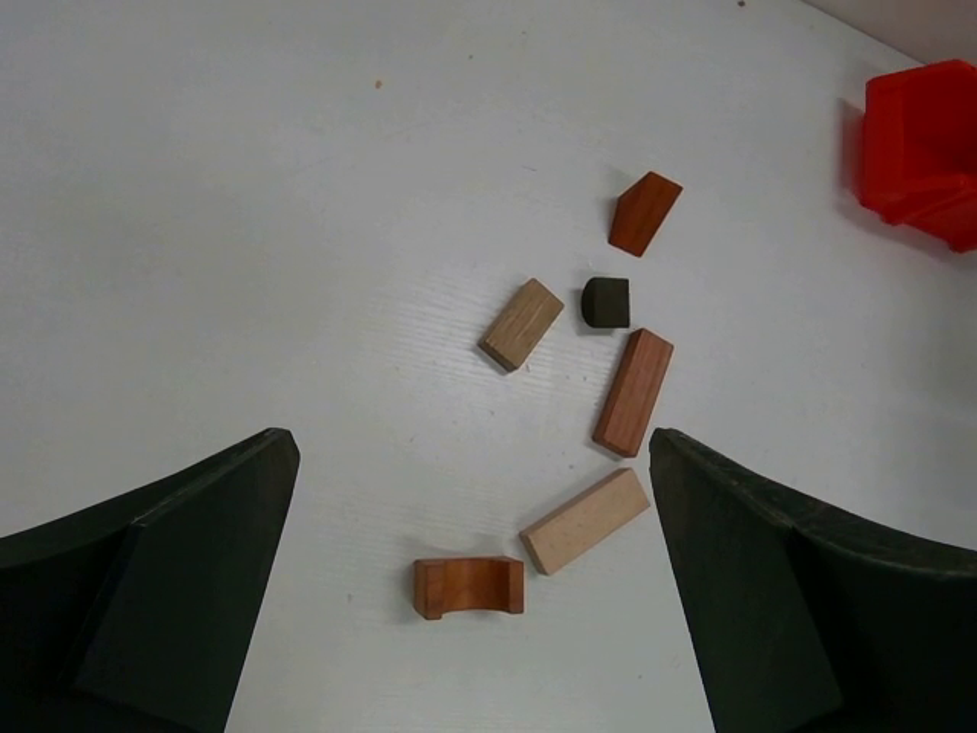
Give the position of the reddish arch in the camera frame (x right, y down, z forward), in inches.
(-0.6, 5.0, 14.0)
